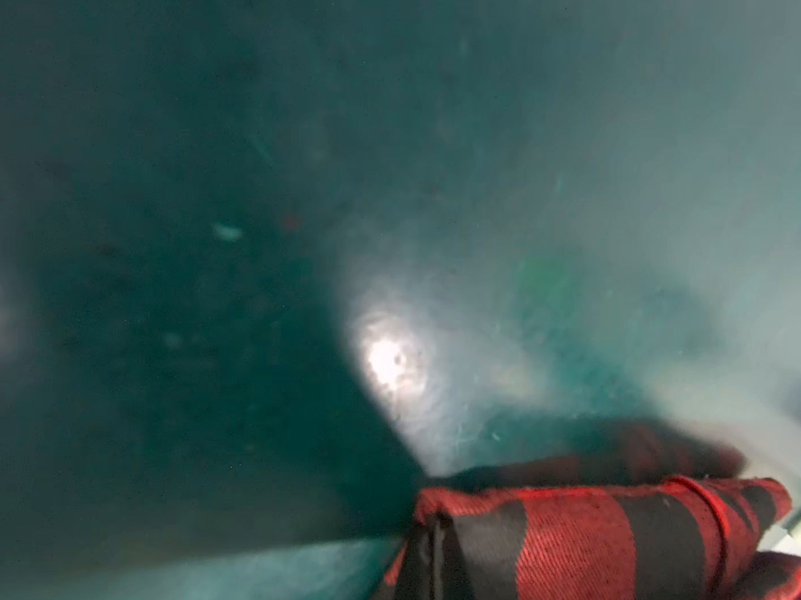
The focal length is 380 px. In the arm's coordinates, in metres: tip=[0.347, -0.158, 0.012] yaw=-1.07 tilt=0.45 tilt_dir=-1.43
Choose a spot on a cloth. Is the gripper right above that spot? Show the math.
Cloth: at (563, 582)
Going straight down, the gripper lands at: (421, 536)
Error right in the image ≈ 0.026 m
Error up in the image ≈ -0.002 m
Image right, in the arm's axes = (cos(yaw), sin(yaw)) = (cos(-1.07), sin(-1.07)) = (0.480, -0.877)
Image up, in the arm's axes = (-sin(yaw), cos(yaw)) = (0.877, 0.480)
Move = error right · image right + error up · image up = 0.026 · (0.480, -0.877) + (-0.002) · (0.877, 0.480) = (0.011, -0.024) m
New position = tip + move = (0.347, -0.158) + (0.011, -0.024) = (0.358, -0.182) m
Distance to move = √(0.011² + (-0.024)²) = 0.026 m
Lined up (within 0.02 m)? 0.026 ≥ 0.02, so no
